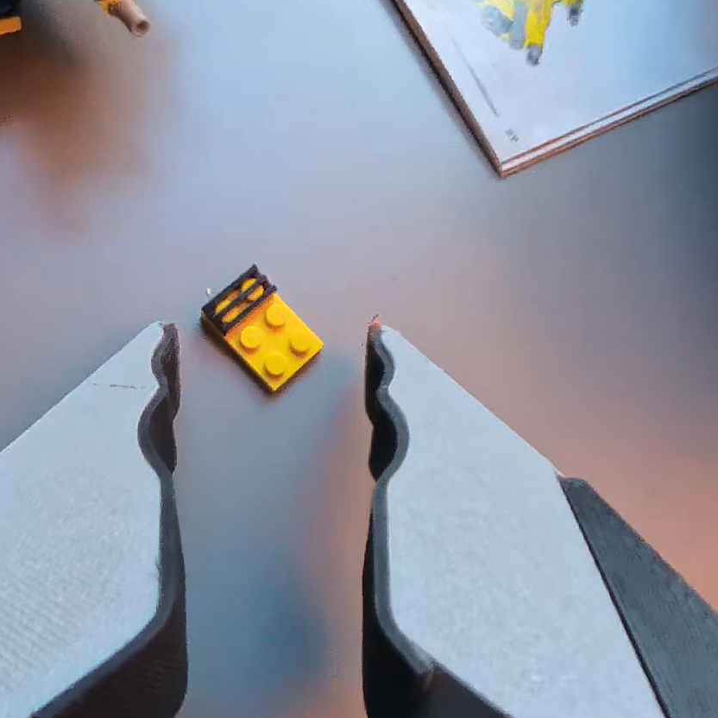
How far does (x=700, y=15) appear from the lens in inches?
8.79

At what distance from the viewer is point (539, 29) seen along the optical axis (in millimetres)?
205

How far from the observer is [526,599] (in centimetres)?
7.7

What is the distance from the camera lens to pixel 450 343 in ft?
0.564

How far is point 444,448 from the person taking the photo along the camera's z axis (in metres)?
0.100

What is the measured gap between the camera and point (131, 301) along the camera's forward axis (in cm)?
15.1

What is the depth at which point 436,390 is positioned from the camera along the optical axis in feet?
0.375

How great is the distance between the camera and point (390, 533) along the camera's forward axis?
0.085 metres
